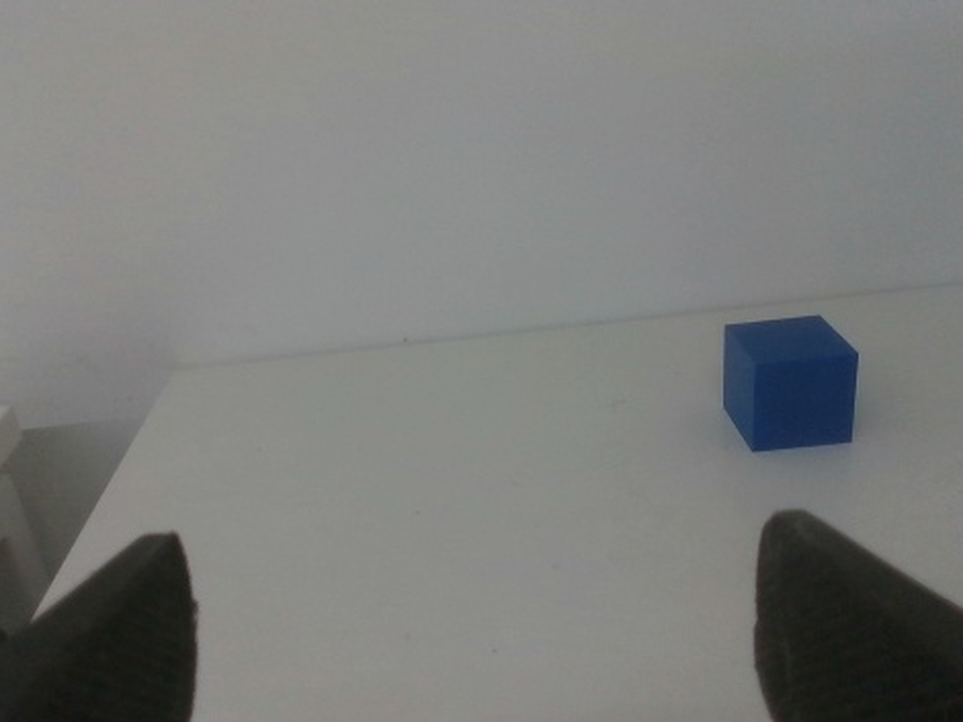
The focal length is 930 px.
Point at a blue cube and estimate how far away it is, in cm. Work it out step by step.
Location: (791, 362)
Opposite edges: (724, 383), (855, 383)
Span in pixels = 855 - 724 = 131 px
Physical span ≈ 6.6 cm
Depth = focal length * physical span / span in pixels = 930 * 6.6 / 131 = 46.9 cm
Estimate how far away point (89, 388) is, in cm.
65.6
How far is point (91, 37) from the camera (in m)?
0.560
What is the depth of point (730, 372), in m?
0.499
